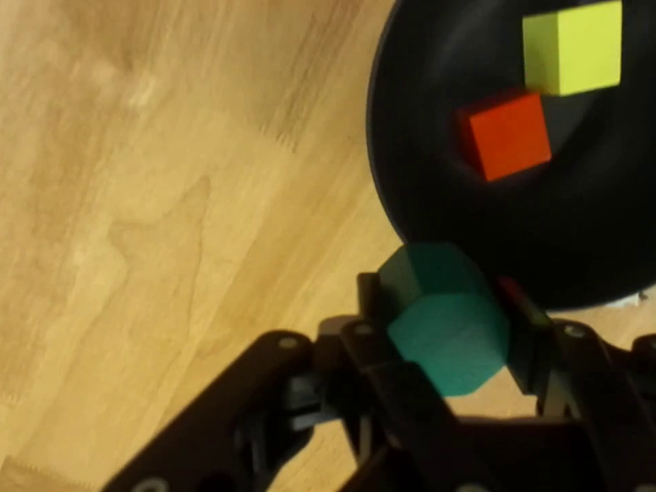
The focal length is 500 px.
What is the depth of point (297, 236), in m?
0.278
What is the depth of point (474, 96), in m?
0.249
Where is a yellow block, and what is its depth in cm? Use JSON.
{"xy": [588, 50], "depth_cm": 21.8}
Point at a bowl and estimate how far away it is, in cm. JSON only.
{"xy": [616, 225], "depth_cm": 24.5}
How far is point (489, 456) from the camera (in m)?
0.085
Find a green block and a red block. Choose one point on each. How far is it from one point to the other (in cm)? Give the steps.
Green block: pixel (449, 345), depth ~ 14.7 cm
Red block: pixel (510, 137), depth ~ 23.4 cm
Offset across the image ~ 9.3 cm
Depth offset = 23.4 - 14.7 = 8.7 cm
Total distance = sqrt(offset across the image**2 + depth offset**2) = sqrt(9.3**2 + 8.7**2) = 12.7 cm
